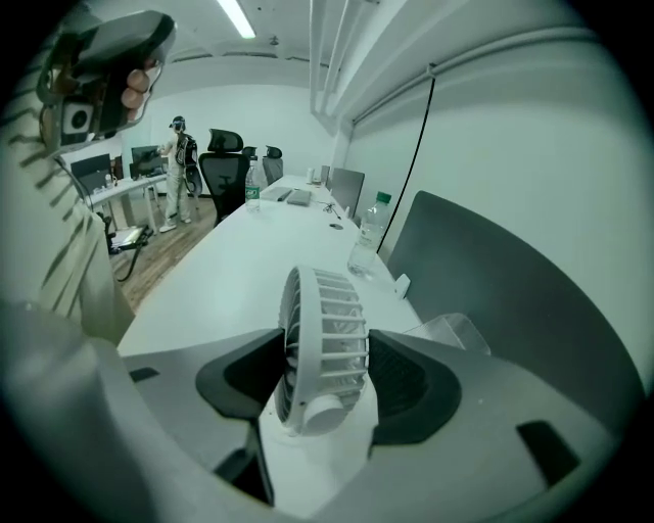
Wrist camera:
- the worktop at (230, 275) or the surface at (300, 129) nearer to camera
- The worktop at (230, 275).
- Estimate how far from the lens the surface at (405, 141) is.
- 791 mm.
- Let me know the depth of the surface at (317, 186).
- 1700 mm.
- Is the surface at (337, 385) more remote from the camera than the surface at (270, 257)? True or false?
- False.
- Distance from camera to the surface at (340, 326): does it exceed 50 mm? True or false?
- True.
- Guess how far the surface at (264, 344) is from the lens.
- 66 mm.
